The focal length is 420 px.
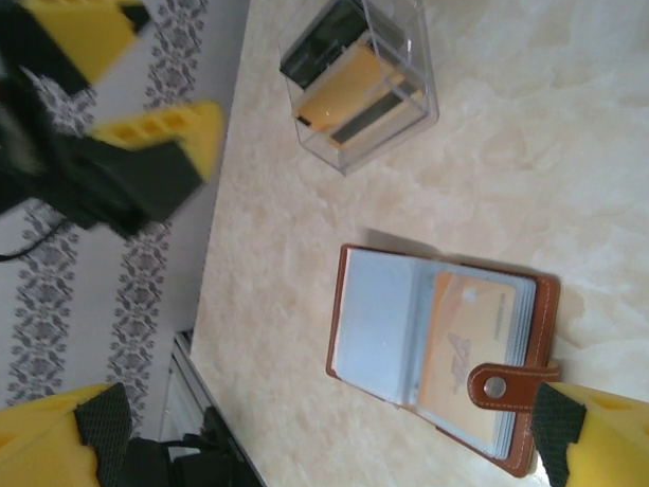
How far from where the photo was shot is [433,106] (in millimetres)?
281

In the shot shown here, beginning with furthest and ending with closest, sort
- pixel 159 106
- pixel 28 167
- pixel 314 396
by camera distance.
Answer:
pixel 159 106 > pixel 314 396 > pixel 28 167

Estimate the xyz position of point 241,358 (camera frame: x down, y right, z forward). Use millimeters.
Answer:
(139, -100, 503)

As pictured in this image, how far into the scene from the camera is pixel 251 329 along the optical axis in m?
0.49

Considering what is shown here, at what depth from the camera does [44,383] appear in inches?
25.42

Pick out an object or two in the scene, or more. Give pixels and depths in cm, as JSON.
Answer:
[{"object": "card holder", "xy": [440, 354], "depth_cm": 24.6}]

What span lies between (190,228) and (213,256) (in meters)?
0.13

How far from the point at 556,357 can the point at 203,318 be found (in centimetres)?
52.1

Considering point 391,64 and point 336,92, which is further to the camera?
point 336,92

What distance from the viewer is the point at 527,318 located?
0.681ft

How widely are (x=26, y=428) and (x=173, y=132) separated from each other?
0.515 feet

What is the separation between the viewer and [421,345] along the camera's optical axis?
0.26m

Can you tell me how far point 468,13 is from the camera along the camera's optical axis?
0.27 m

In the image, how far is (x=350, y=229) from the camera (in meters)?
0.35

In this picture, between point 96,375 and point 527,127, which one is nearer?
point 527,127

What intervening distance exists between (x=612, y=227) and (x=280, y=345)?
1.055 feet

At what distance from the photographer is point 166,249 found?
0.70 meters

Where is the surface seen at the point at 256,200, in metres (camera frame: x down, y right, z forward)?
(-0.052, -0.083, 0.510)
